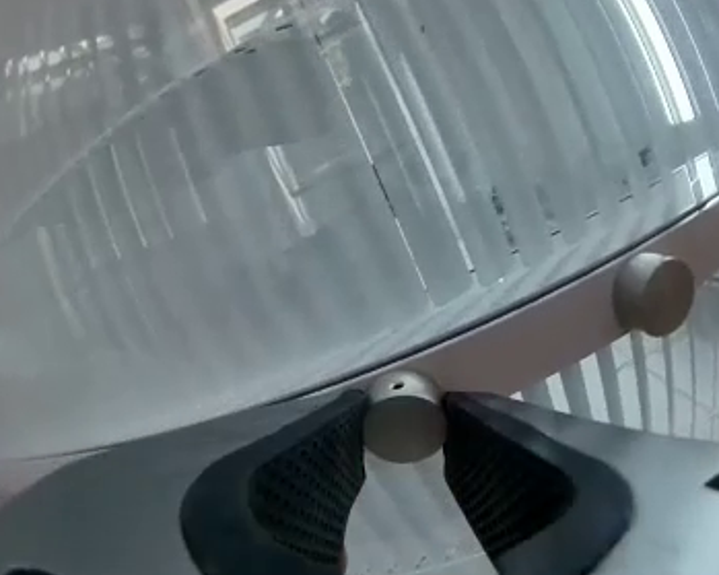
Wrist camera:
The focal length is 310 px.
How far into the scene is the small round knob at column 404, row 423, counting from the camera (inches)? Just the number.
3.9
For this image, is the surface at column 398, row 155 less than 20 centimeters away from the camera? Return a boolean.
True
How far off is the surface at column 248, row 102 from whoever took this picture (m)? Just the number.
0.105
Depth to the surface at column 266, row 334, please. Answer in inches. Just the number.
4.9
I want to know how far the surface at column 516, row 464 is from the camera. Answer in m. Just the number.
0.065
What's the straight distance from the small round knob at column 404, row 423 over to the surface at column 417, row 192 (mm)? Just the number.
82
